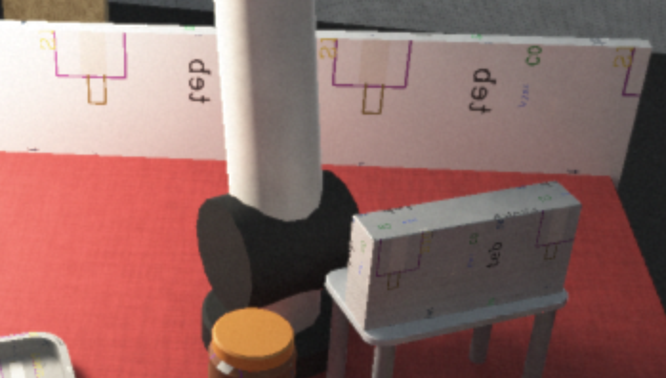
1. distance the spot at 378,249 and the box @ 460,254
Use centimeters. Tell me briefly.
~7.4 cm
2. Depth of the spot at 413,338 from the viewer? Use centimeters. Tell me briefly.
94.8 cm.
3. Which is the more distant of the spot at 395,189 and the box @ 460,254? Tell me briefly.
The spot at 395,189, I'd say.
4. How far away does the spot at 365,188 sit from the point where this was shot? Use centimeters. Tell me briefly.
Roughly 137.9 cm.
5. How much distance separates the camera from the spot at 434,272? Use centimeters. Tell me briefly.
Close to 93.9 cm.
